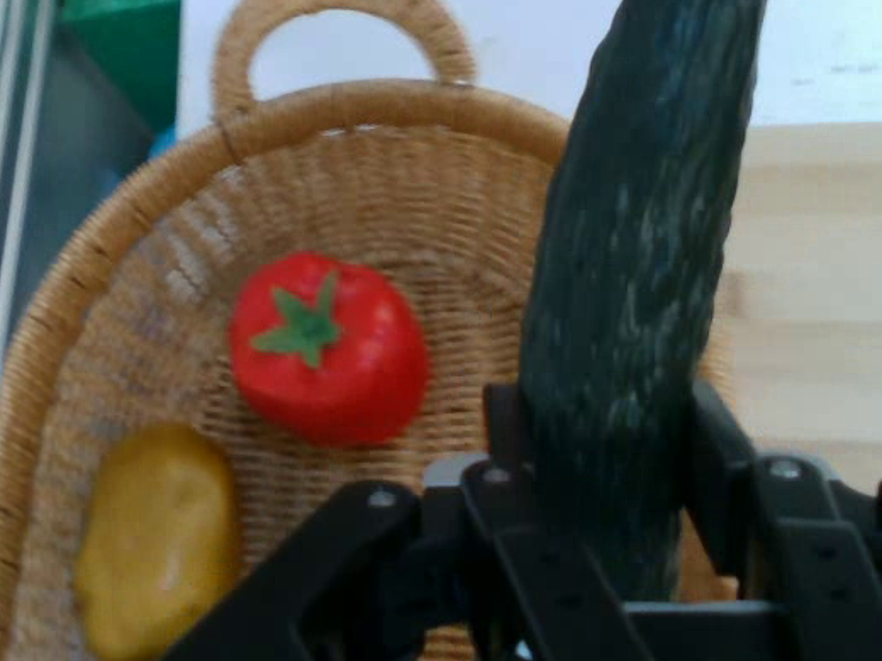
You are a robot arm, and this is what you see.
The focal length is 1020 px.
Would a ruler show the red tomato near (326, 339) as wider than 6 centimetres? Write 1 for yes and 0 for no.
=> 1
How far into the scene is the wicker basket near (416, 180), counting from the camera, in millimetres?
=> 443 millimetres
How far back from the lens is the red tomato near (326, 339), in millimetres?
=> 371 millimetres
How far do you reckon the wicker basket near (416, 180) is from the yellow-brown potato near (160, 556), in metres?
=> 0.185 metres
